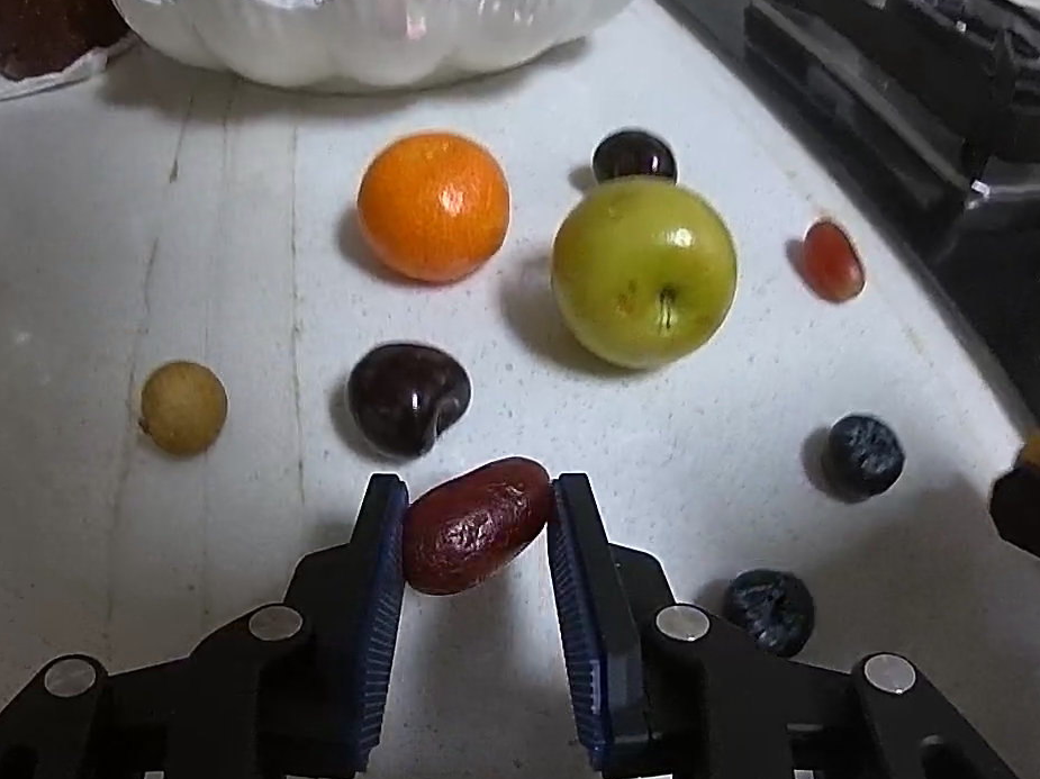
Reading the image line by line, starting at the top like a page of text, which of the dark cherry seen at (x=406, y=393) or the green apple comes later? The dark cherry.
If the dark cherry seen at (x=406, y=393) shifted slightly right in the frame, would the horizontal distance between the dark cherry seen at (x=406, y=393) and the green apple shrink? Yes.
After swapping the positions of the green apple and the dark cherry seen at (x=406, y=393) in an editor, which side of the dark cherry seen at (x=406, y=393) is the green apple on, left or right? Left.
